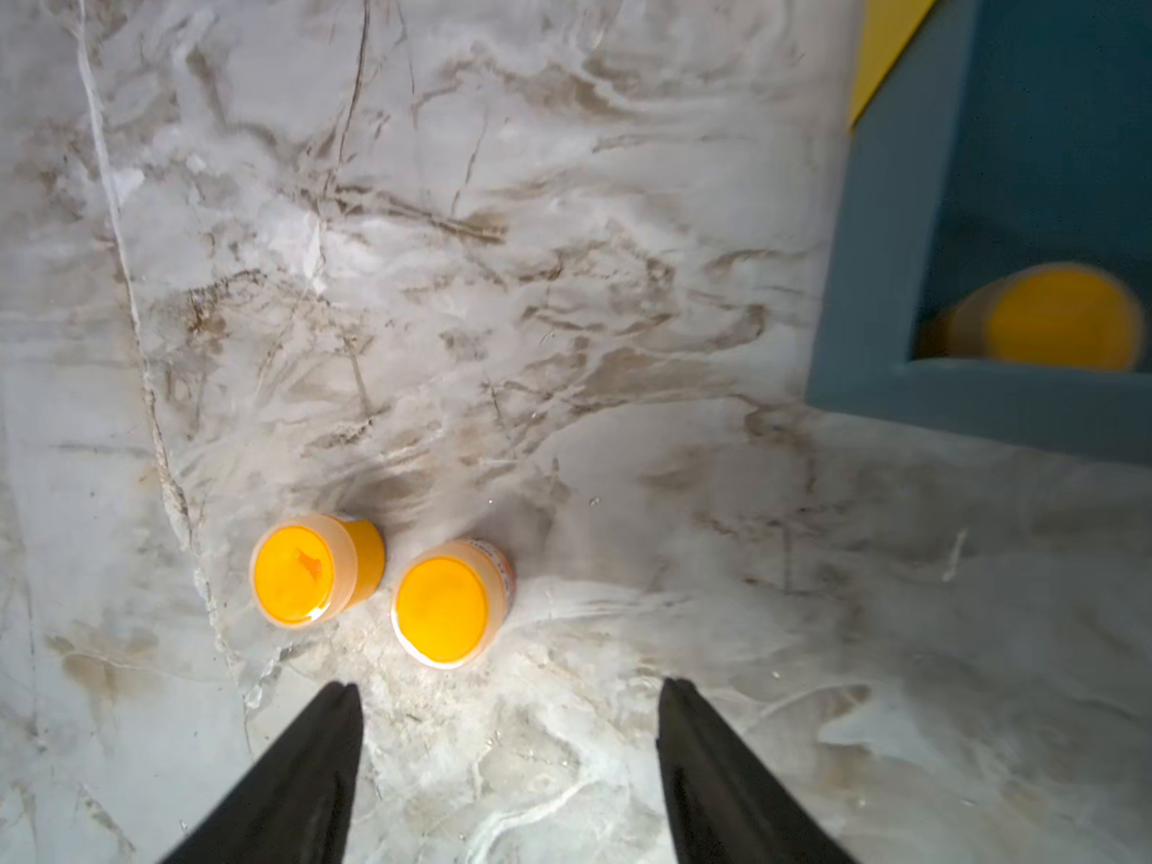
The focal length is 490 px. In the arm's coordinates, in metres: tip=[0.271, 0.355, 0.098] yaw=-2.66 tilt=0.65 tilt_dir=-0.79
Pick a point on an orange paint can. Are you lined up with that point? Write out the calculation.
Orange paint can: at (443, 605)
Going straight down, the gripper lands at: (562, 619)
Gap right in the picture ≈ -0.032 m
Gap up in the picture ≈ 0.009 m
Picture right, in the arm's axes = (cos(yaw), sin(yaw)) = (cos(-2.66), sin(-2.66)) = (-0.886, -0.463)
Picture up, in the arm's axes = (-sin(yaw), cos(yaw)) = (0.463, -0.886)
Move = gap right × picture right + gap up × picture up = -0.032 × (-0.886, -0.463) + 0.009 × (0.463, -0.886) = (0.033, 0.007) m
New position = tip + move = (0.271, 0.355) + (0.033, 0.007) = (0.304, 0.362) m
Distance to move = √(0.033² + 0.007²) = 0.034 m
Lined up (within 0.02 m)? 0.034 ≥ 0.02, so no
